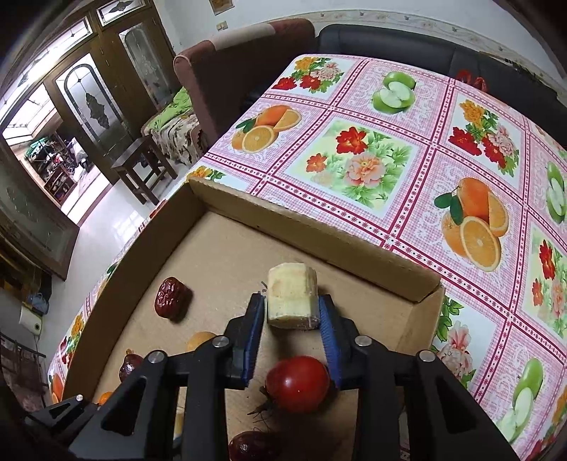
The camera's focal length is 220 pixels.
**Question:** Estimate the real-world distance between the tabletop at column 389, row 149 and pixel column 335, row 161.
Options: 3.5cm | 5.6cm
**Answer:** 5.6cm

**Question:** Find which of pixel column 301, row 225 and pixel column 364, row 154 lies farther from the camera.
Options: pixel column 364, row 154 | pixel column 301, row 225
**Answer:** pixel column 364, row 154

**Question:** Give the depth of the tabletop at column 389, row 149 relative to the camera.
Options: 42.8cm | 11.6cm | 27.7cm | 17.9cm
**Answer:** 17.9cm

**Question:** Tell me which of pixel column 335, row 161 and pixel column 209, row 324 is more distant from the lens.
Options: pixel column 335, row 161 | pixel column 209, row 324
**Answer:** pixel column 335, row 161

